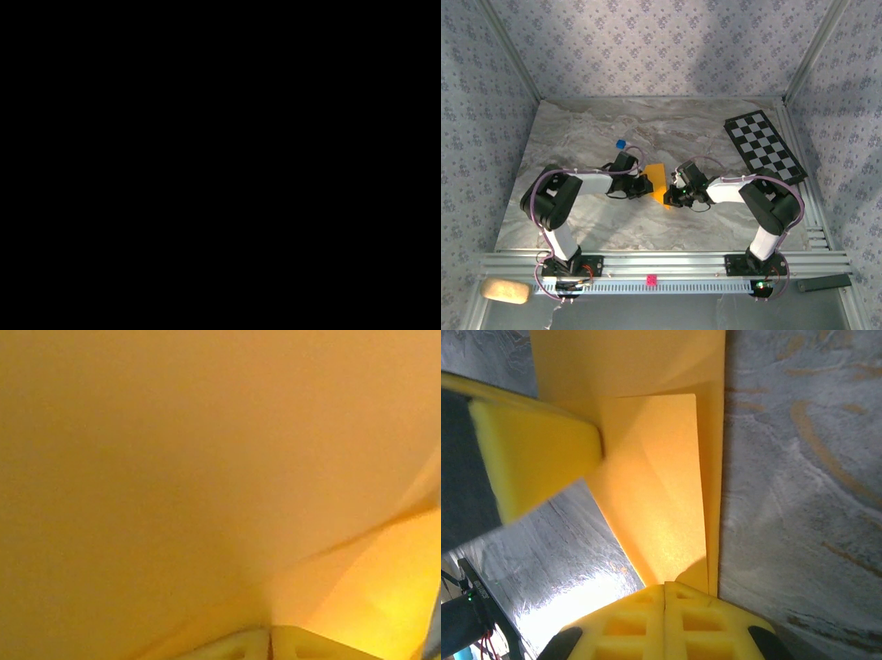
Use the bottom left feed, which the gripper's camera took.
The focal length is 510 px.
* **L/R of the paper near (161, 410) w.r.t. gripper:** Left
